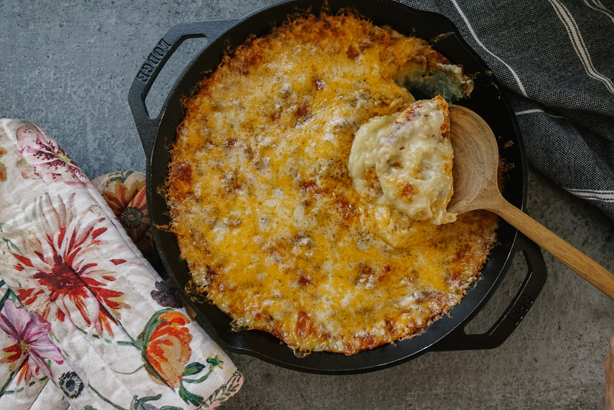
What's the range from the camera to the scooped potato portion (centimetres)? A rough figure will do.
42 cm from the camera.
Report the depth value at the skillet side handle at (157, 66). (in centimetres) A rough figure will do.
About 44 cm from the camera.
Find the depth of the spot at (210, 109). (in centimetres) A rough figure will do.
Roughly 45 cm.
